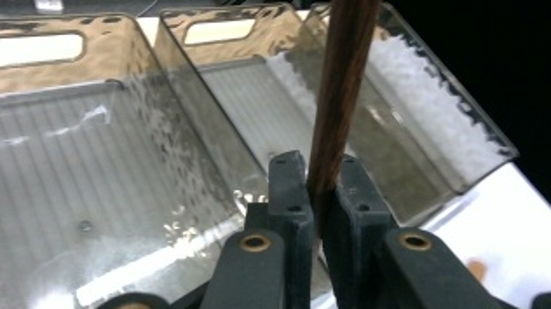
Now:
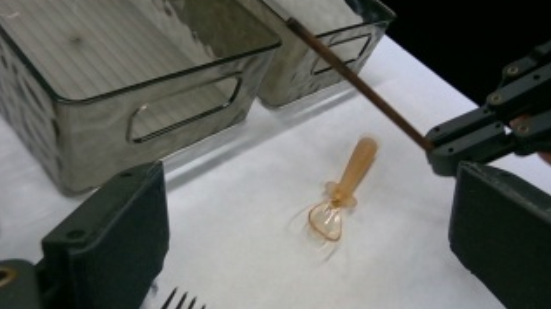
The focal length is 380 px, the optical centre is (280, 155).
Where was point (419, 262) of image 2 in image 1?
out of view
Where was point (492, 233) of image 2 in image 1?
on the gripper
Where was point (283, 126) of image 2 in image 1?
hidden
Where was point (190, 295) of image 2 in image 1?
out of view
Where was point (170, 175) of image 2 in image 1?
hidden
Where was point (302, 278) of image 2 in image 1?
out of view
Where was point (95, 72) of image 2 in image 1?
hidden
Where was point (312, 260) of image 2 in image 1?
out of view
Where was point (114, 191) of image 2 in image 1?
on the gripper
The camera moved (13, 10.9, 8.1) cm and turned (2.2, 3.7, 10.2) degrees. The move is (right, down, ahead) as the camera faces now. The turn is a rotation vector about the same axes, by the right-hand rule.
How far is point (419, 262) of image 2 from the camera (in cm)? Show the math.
Match in image 1: out of view, so can't triangulate
Depth: about 28.1 cm
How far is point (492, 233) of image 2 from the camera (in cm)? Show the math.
Match in image 1: it moves with the camera, so can't triangulate
Depth: about 8.3 cm
